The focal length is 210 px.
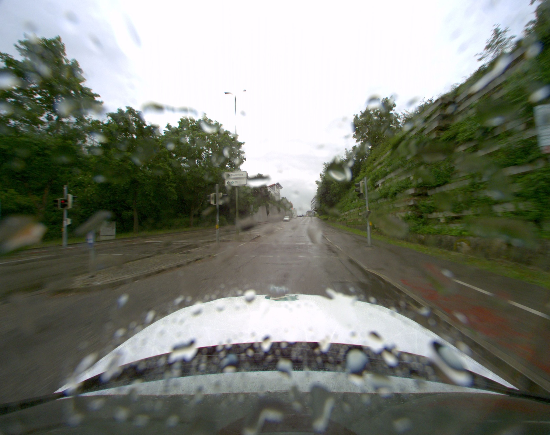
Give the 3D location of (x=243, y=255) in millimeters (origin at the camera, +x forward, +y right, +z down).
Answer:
(8312, -1428, 1561)

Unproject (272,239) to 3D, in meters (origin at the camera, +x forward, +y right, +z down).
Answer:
(14.21, -0.47, 1.58)

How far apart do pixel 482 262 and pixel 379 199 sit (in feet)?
31.7

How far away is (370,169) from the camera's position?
20698 mm

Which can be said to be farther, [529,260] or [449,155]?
[449,155]

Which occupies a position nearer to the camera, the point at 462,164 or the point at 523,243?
the point at 523,243

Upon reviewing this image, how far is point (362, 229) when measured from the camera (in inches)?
678

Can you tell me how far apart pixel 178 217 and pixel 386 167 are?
26.9 metres

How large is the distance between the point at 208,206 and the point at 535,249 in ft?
121

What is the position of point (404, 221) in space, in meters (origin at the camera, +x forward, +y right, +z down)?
(10.99, 6.72, 0.29)

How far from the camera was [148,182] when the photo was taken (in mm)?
19811

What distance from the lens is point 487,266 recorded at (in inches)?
205

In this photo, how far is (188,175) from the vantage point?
75.7ft

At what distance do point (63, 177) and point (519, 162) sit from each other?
989 inches

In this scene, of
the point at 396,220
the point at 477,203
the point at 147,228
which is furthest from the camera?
the point at 147,228

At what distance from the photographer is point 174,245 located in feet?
38.9

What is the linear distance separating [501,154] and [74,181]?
109ft

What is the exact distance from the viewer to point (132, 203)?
18712 mm

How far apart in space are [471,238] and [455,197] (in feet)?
7.50

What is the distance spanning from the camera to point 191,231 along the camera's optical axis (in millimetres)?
23338

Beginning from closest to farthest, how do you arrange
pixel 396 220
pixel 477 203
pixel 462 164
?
1. pixel 477 203
2. pixel 462 164
3. pixel 396 220

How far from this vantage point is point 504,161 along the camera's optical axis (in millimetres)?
6713

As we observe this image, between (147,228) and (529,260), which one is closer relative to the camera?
(529,260)
